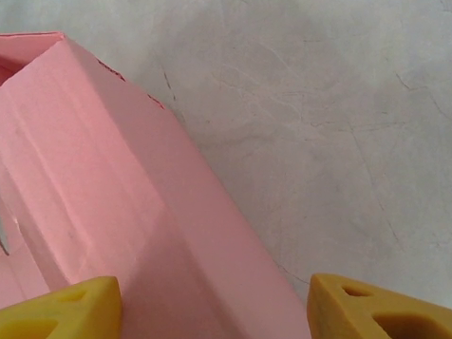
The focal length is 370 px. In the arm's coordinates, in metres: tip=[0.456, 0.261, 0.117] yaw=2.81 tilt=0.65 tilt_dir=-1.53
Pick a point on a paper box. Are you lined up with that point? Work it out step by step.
Paper box: pixel (109, 192)
Going straight down, the gripper lands at: (213, 296)
Offset right in the image ≈ -0.026 m
Offset up in the image ≈ 0.027 m
Image right, in the arm's axes = (cos(yaw), sin(yaw)) = (cos(2.81), sin(2.81)) = (-0.946, 0.326)
Image up, in the arm's axes = (-sin(yaw), cos(yaw)) = (-0.326, -0.946)
Move = offset right · image right + offset up · image up = -0.026 · (-0.946, 0.326) + 0.027 · (-0.326, -0.946) = (0.016, -0.034) m
New position = tip + move = (0.456, 0.261) + (0.016, -0.034) = (0.472, 0.227) m
Distance to move = √(0.016² + (-0.034)²) = 0.038 m
Lined up (within 0.02 m)? 0.038 ≥ 0.02, so no
